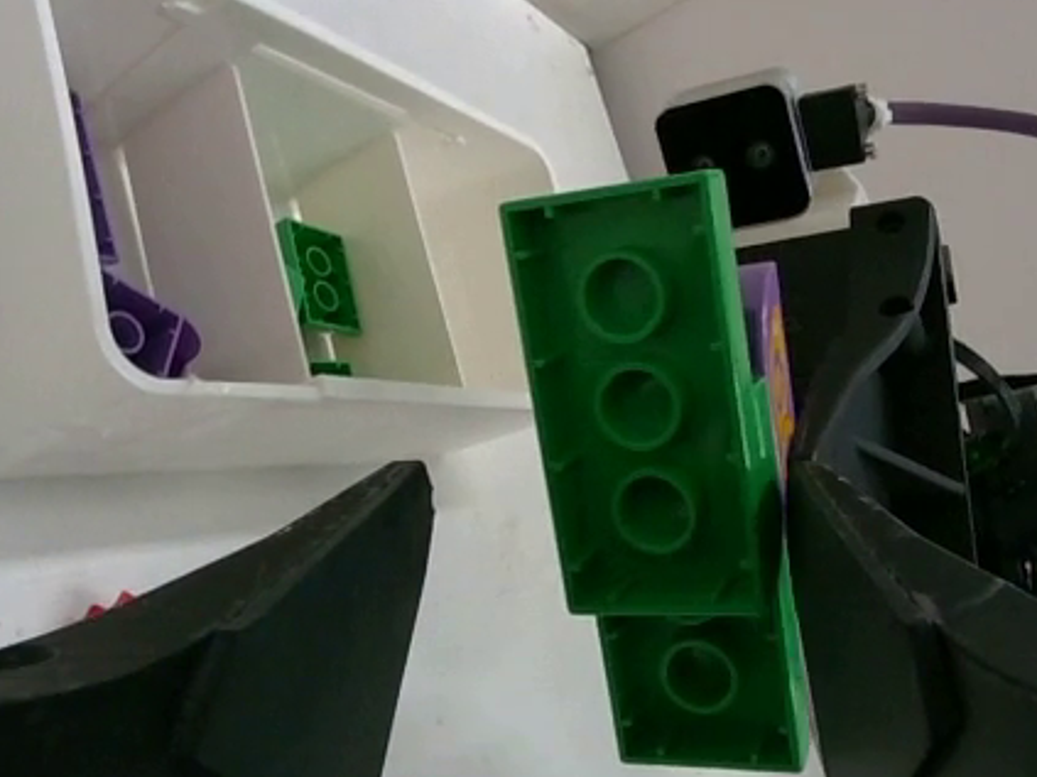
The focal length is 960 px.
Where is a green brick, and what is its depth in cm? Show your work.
Position in the image: (655, 435)
Endpoints: (611, 188), (686, 615)
Apparent size = sqrt((686 - 611)**2 + (615 - 188)**2) = 434 px
Actual size ~ 6.4 cm
Distance from the camera = focal length * actual size / apparent size = 960 * 6.4 / 434 = 14.2 cm
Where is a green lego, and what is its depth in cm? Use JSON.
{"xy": [312, 251], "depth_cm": 39.5}
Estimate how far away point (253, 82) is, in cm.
34.5
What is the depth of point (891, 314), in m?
0.23
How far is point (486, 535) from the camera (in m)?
0.48
